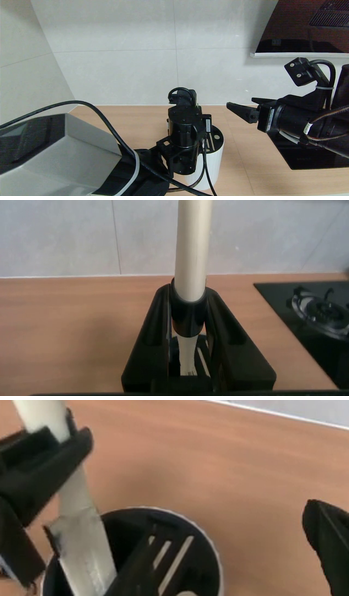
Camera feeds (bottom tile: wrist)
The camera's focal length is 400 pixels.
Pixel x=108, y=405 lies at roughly 852 millimetres from the camera.
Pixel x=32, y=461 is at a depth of 240 millimetres.
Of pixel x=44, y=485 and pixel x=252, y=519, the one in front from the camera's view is pixel x=44, y=485.
